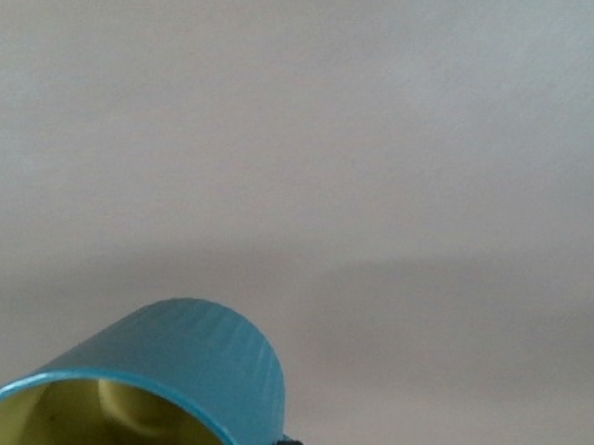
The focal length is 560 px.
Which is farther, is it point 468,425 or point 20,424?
point 468,425

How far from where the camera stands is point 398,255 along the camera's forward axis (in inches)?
12.44

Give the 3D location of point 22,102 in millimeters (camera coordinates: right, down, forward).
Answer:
(-157, -68, 324)

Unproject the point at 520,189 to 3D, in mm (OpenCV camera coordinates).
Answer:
(123, -18, 305)

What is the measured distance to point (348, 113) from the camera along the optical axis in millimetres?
311

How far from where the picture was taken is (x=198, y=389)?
130mm

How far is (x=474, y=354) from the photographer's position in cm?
31.7

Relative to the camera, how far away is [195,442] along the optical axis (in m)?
0.21

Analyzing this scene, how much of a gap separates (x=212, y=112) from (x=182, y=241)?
0.249 feet

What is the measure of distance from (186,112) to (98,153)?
0.06m

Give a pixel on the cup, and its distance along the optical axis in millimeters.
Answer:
[182,375], 133 millimeters

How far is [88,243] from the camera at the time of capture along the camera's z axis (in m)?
0.33

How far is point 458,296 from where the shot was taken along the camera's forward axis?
31.5 centimetres

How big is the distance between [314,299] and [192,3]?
0.584ft

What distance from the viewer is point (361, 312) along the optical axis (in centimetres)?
32.1

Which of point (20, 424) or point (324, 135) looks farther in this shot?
point (324, 135)
